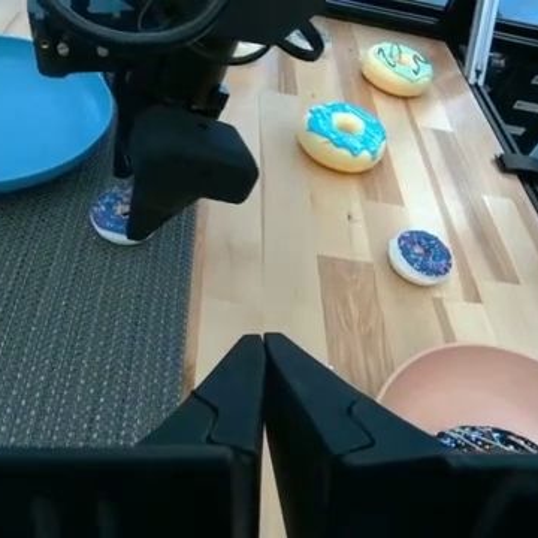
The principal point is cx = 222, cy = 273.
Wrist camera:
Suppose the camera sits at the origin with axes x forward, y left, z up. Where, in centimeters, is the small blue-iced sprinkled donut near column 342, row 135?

[44.5, -11.2, 12.7]

